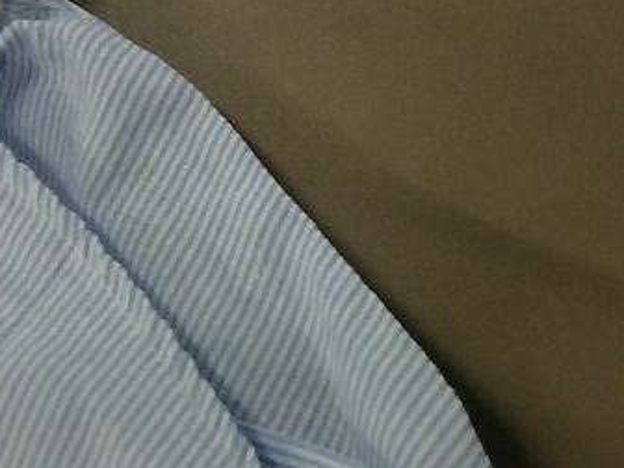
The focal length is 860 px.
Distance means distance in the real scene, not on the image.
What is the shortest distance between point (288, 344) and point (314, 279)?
15mm

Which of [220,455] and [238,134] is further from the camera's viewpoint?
[238,134]

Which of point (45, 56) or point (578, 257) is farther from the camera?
point (45, 56)

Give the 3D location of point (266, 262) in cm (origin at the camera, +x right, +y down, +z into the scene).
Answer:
(-1.0, 0.6, 19.0)

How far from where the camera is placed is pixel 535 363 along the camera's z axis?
0.180 meters

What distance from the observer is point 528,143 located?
183mm

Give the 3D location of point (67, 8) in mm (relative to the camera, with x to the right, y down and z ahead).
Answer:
(-60, -55, 212)

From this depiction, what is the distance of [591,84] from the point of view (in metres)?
0.180

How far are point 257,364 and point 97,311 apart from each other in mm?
37

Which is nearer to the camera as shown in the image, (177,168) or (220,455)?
(220,455)

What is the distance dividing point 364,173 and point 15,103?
0.087 m

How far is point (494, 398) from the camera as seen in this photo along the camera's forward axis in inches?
7.15

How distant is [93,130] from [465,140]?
0.085m

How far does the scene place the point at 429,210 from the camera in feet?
0.616

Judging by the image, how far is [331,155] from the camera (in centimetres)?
19.5

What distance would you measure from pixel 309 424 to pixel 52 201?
7.6 centimetres

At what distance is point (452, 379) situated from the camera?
18.4 cm

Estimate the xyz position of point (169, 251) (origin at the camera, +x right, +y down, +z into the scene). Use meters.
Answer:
(-0.032, 0.004, 0.195)

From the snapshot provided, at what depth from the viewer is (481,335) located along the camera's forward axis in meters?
0.183

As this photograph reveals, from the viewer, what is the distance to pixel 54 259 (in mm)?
194

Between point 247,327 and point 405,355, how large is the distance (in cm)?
3.9
